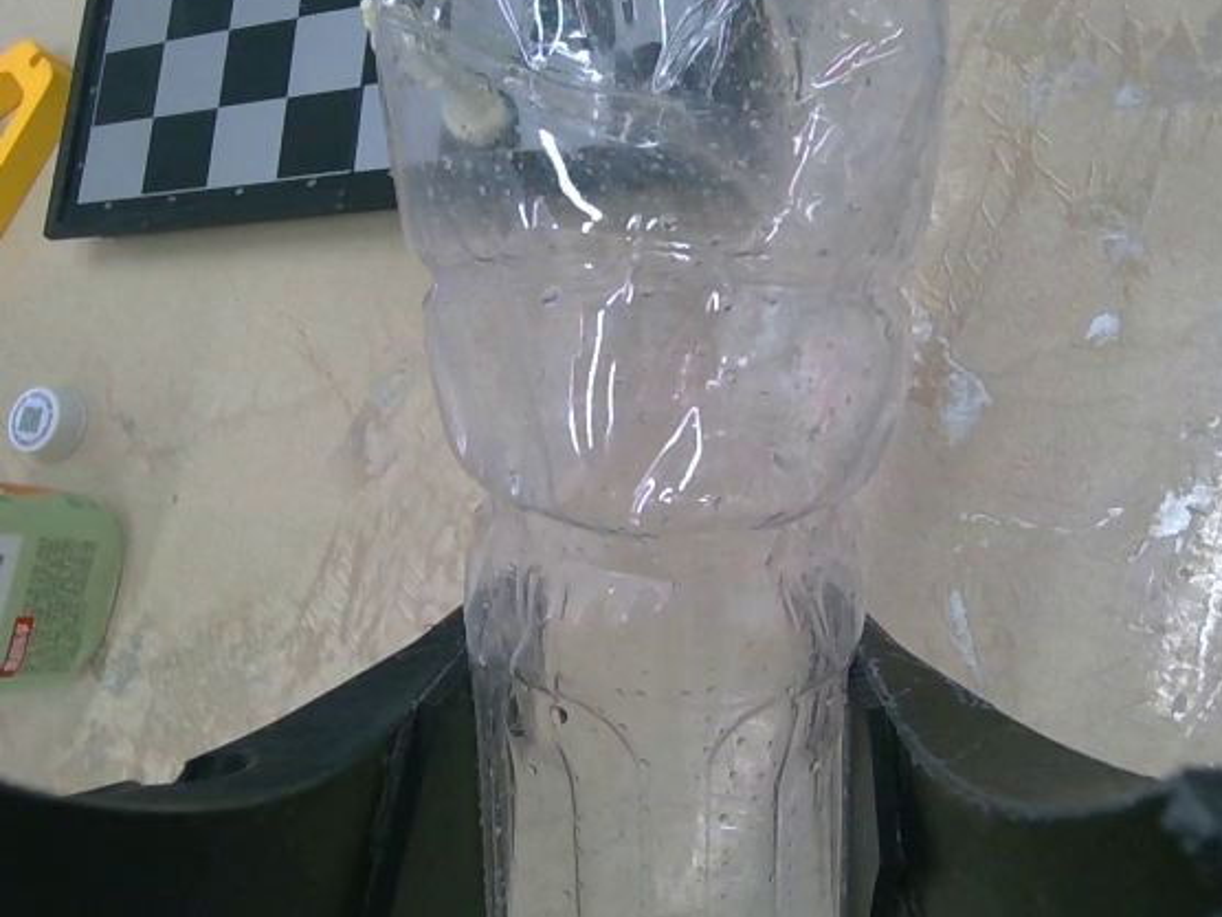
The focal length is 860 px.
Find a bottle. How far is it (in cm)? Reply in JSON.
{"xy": [60, 542], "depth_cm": 32.4}
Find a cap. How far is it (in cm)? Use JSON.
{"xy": [47, 418], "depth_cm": 36.2}
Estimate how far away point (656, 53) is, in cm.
8.1
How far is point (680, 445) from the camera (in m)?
0.081
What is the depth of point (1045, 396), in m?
0.262
